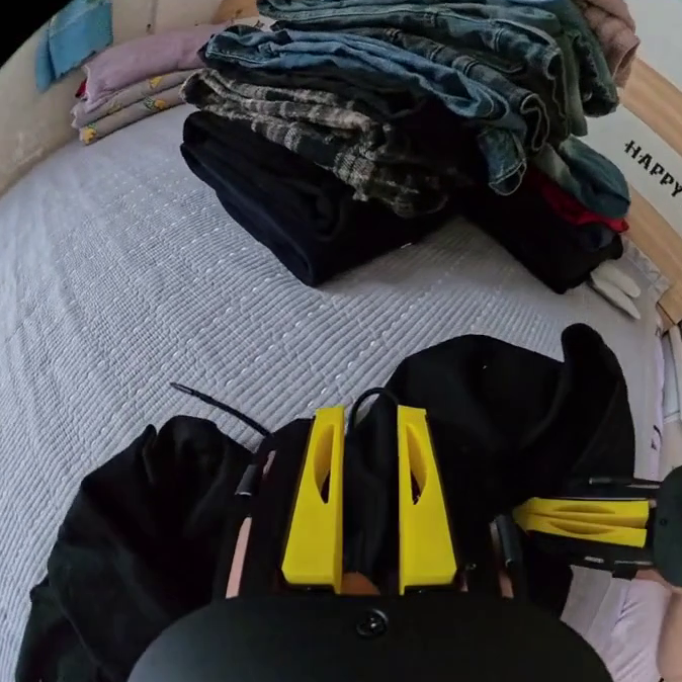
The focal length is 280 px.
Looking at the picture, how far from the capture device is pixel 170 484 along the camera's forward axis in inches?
7.41

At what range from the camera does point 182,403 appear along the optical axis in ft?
0.918

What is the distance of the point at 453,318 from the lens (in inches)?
14.84

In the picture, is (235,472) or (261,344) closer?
(235,472)

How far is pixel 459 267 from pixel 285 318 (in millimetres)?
292

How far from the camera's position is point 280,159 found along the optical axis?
0.343m

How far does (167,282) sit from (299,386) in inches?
9.92

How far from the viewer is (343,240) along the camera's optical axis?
34.8 cm

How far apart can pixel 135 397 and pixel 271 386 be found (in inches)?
6.49

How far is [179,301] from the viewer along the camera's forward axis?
13.87 inches

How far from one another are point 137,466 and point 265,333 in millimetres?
198

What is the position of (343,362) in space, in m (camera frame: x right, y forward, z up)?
(0.003, 0.319, -0.024)

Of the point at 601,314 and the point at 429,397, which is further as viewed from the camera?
the point at 601,314

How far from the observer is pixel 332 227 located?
334mm

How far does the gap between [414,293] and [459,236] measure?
20.5cm

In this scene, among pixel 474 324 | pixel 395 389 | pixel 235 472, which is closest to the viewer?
pixel 235 472

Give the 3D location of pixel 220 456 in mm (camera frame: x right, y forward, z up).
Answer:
(-98, 203, -87)

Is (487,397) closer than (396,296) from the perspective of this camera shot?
Yes

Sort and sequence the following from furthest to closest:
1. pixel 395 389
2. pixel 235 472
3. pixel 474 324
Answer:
pixel 474 324 > pixel 395 389 > pixel 235 472

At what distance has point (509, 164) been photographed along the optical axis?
9.35 inches

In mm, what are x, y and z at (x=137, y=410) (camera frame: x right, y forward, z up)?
(-231, 271, -65)

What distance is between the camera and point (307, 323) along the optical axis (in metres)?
0.344

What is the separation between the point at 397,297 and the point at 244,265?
217 millimetres
